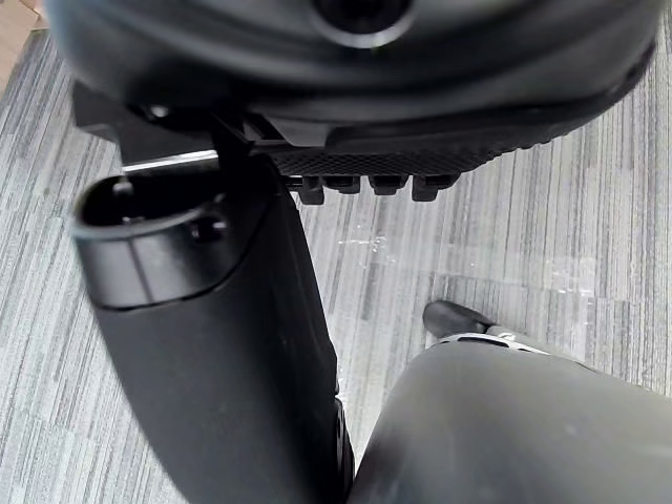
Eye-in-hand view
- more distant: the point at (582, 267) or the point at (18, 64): point at (18, 64)
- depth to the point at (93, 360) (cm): 67.8
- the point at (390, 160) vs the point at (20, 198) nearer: point at (390, 160)
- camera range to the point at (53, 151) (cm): 79.6
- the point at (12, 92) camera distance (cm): 87.6
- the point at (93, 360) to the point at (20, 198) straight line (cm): 49.1
